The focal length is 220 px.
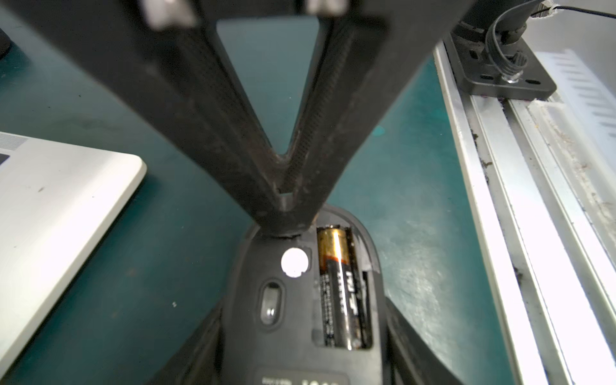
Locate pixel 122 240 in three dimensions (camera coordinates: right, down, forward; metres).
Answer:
(-0.098, 0.027, 0.115)

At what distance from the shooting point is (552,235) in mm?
118

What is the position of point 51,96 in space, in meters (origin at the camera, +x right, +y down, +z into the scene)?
(-0.217, -0.073, 0.184)

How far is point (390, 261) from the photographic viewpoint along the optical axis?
0.359ft

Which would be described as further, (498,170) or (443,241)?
(498,170)

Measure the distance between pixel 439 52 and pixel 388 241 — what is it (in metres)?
0.210

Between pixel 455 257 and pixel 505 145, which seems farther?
pixel 505 145

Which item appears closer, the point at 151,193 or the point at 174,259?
the point at 174,259

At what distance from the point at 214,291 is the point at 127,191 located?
0.252 ft

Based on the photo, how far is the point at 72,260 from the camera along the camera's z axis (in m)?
0.102

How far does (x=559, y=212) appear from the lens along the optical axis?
0.125m

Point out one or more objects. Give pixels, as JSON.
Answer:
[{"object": "black mouse", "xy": [286, 316]}]

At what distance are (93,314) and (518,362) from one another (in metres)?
0.184

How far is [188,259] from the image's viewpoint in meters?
0.110

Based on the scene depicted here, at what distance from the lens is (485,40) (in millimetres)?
198

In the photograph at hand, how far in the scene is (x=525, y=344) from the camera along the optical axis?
0.092m

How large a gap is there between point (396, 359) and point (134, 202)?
14.9cm

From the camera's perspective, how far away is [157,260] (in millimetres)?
110
